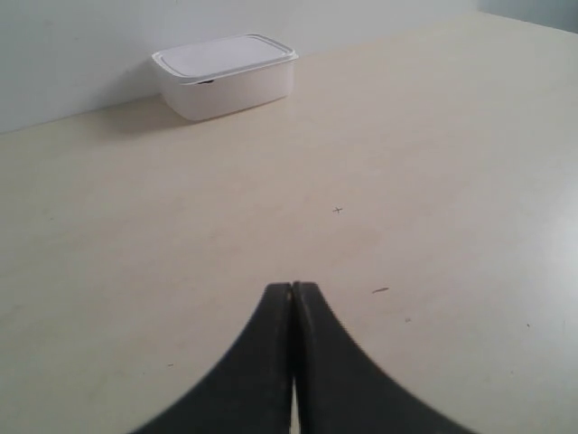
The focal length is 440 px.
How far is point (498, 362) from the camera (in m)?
0.297
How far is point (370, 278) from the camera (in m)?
0.361
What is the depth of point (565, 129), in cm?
55.1
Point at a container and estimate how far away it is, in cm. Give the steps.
Position in the image: (227, 76)
Edges: (160, 88), (294, 65)
Size in the image = √((294 - 160)² + (88 - 65)²) = 136 px
Physical size ≈ 19.0 cm
Distance from the camera = focal length · physical size / size in the image = 440 · 19.0 / 136 = 61.5 cm
